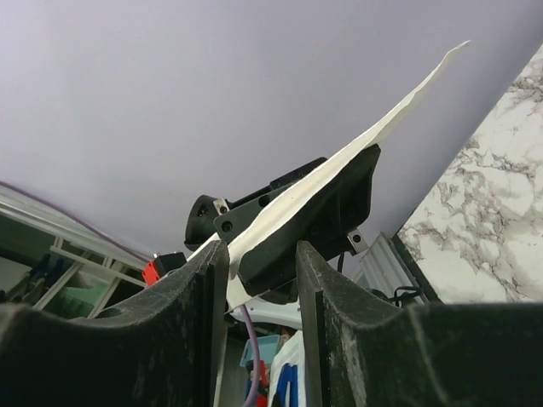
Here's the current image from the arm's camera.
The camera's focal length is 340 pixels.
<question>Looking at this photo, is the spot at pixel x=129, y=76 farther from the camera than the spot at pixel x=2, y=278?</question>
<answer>no</answer>
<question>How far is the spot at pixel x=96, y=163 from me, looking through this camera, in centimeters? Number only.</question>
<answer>69.3</answer>
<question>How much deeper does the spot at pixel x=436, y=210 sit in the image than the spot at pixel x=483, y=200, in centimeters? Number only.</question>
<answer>9.9</answer>
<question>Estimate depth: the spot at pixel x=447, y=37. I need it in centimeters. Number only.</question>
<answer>60.2</answer>
